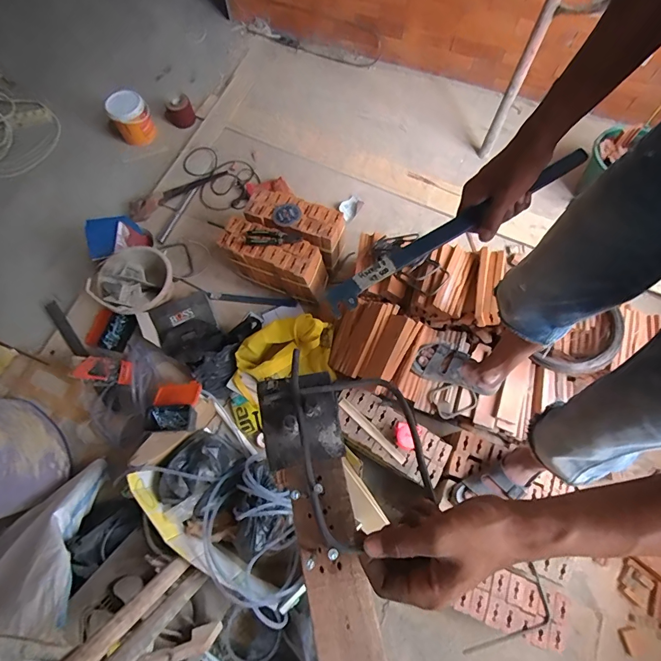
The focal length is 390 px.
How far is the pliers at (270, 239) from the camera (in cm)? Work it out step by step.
Edges: (244, 237), (301, 238)
Physical size across the line of sight: about 19.3 cm
Size in pixels = sqrt((301 - 244)^2 + (238 - 237)^2) = 57 px
Depth = focal length * physical size / size in pixels = 390 * 19.3 / 57 = 132.1 cm
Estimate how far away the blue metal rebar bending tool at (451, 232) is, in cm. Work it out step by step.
Edges: (329, 304), (587, 154)
Physical size across the line of sight: about 36.5 cm
Size in pixels = sqrt((587 - 329)^2 + (304 - 154)^2) = 298 px
Depth = focal length * physical size / size in pixels = 390 * 36.5 / 298 = 47.8 cm
